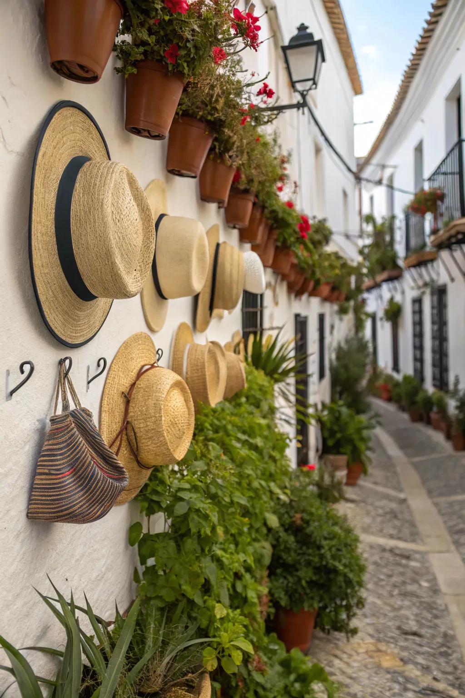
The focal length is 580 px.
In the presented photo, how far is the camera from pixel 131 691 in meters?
1.68

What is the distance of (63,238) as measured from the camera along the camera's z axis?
158cm

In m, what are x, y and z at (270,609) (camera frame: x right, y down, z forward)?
(0.21, 1.47, 3.28)

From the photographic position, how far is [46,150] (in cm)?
155

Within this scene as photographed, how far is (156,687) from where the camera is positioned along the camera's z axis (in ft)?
5.87

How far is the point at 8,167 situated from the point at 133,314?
955 mm

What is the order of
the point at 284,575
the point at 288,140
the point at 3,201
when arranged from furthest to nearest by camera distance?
the point at 288,140
the point at 284,575
the point at 3,201

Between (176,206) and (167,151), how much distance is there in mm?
316

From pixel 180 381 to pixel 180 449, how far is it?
267 millimetres

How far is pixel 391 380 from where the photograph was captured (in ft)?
55.9

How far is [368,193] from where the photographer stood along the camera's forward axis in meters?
21.6

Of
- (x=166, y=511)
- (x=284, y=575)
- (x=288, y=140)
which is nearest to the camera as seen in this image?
(x=166, y=511)

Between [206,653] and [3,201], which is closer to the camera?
[3,201]

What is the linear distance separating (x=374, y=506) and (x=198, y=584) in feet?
19.1

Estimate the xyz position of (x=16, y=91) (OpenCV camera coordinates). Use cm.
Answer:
(-54, -64, 145)

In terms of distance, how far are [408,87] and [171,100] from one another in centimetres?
1258

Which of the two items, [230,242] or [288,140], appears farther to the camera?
[288,140]

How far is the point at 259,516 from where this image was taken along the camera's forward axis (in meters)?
3.07

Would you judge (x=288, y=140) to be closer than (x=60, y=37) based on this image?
No

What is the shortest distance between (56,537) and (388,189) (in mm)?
18406

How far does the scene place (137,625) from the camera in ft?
6.74

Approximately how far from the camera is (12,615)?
1.48m

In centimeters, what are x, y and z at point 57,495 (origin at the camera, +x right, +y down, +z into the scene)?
(-45, 38, 150)
